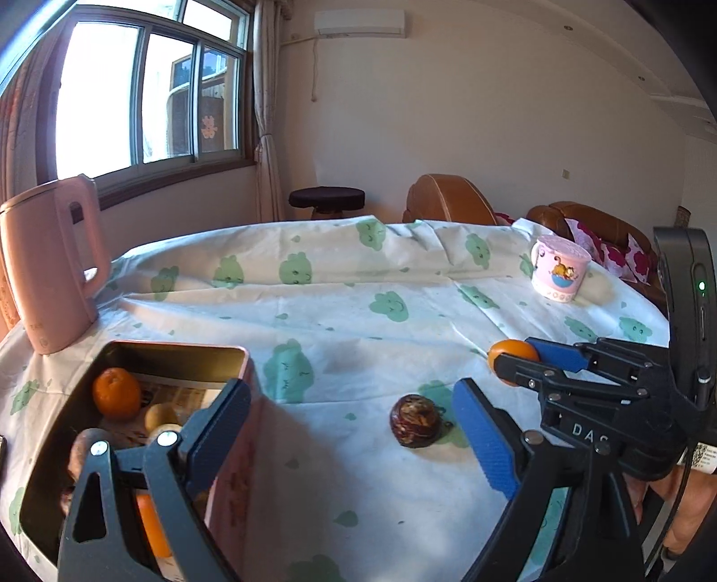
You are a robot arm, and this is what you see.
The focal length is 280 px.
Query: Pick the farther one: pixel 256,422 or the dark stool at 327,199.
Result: The dark stool at 327,199
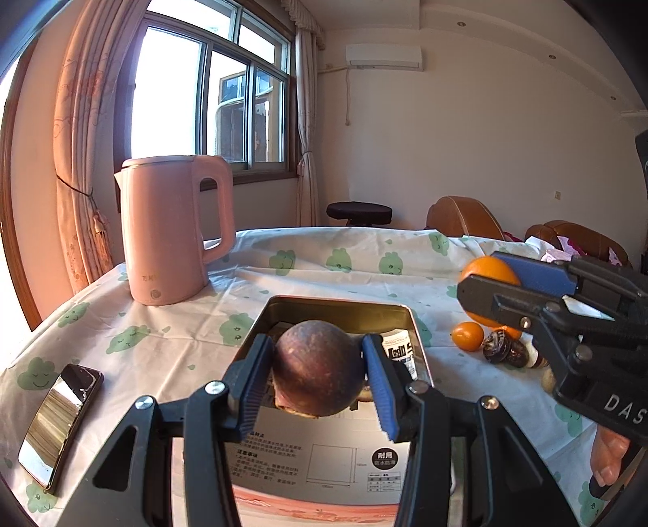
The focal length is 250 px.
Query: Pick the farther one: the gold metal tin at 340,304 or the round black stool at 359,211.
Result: The round black stool
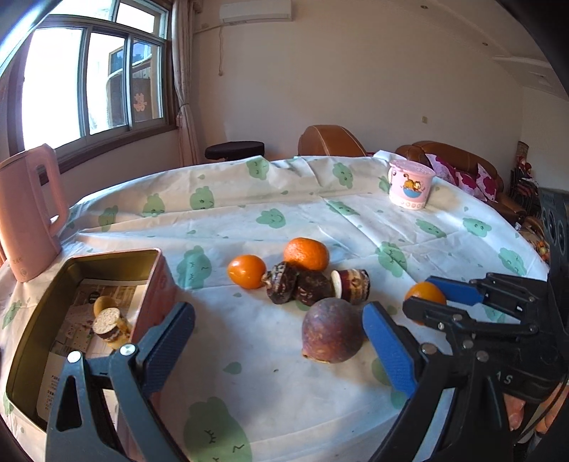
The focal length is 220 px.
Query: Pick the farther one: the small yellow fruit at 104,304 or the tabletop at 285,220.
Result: The tabletop
